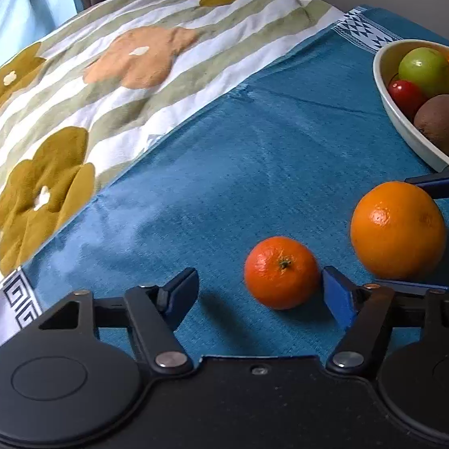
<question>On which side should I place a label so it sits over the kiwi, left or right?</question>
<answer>right</answer>
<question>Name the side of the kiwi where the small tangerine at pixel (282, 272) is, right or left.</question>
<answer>left</answer>
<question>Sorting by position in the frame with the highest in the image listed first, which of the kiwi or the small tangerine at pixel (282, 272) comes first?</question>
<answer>the kiwi</answer>
